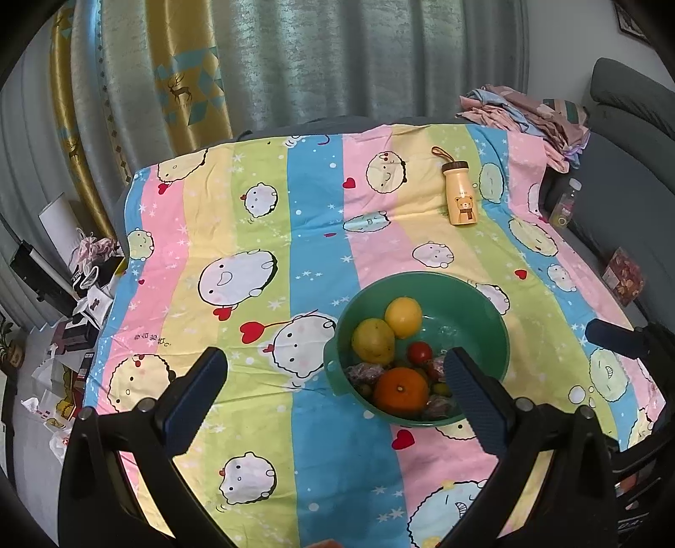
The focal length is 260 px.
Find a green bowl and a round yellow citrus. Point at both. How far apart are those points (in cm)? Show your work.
Green bowl: pixel (460, 316), depth ≈ 32.5 cm
Round yellow citrus: pixel (404, 312), depth ≈ 32.7 cm
Gap across the image ≈ 8.2 cm
Depth gap = 32.7 - 32.5 = 0.2 cm
Straight-line distance = √(gap across the image² + depth gap²) = √(8.2² + 0.2²) = 8.2 cm
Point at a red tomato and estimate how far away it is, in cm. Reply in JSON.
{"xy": [420, 353], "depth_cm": 30.8}
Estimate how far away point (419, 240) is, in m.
0.499
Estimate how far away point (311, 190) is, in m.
0.527
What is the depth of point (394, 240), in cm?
50.8
